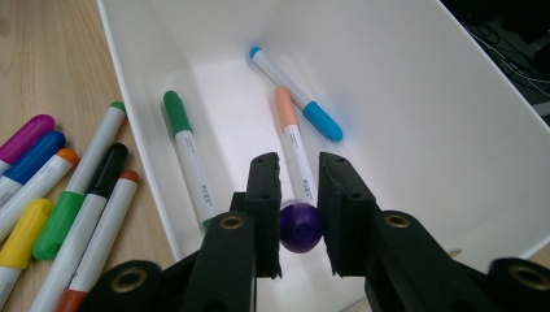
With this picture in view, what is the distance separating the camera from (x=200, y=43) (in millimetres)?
269

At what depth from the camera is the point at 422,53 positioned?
0.19 metres

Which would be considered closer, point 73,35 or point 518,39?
point 73,35

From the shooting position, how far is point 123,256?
0.21m

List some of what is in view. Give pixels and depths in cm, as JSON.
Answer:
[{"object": "peach-capped marker", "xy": [295, 138], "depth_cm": 26.2}, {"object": "blue-capped marker", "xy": [298, 98], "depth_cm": 28.7}, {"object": "bin", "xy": [420, 117], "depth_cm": 20.3}, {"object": "purple marker", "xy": [298, 228], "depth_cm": 9.0}, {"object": "green-capped marker", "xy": [188, 156], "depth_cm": 23.2}]

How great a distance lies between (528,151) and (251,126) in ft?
0.66

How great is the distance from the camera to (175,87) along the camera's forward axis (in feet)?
0.89

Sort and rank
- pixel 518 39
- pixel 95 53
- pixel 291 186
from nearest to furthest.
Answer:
pixel 291 186, pixel 95 53, pixel 518 39

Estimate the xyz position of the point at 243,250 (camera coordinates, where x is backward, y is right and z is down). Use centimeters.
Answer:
(-6.1, -0.7, 2.0)

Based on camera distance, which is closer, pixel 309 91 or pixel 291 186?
pixel 291 186

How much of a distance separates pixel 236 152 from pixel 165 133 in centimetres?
6.5

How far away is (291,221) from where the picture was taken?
91 mm

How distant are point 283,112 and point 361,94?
7.4 centimetres

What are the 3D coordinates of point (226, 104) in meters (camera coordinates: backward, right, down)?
(-0.279, -0.048, -0.051)

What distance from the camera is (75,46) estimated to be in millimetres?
281

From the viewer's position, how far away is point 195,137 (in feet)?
0.84

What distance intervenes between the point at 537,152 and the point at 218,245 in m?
0.17

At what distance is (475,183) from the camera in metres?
0.18
